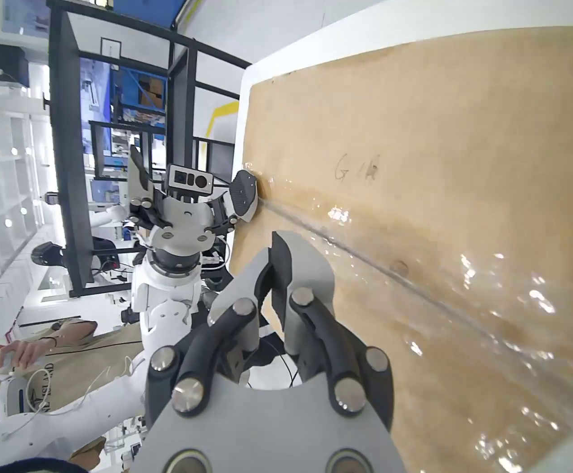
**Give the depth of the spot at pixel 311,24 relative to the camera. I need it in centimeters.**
Roughly 112.1cm.

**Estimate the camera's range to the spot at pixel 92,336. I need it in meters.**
Around 0.749m.

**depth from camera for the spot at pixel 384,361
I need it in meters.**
Roughly 0.067m from the viewpoint.

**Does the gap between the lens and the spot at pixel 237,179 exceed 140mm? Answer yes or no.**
yes

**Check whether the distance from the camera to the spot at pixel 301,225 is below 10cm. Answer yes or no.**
no

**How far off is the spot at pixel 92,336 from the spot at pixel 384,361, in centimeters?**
Around 106.4cm.

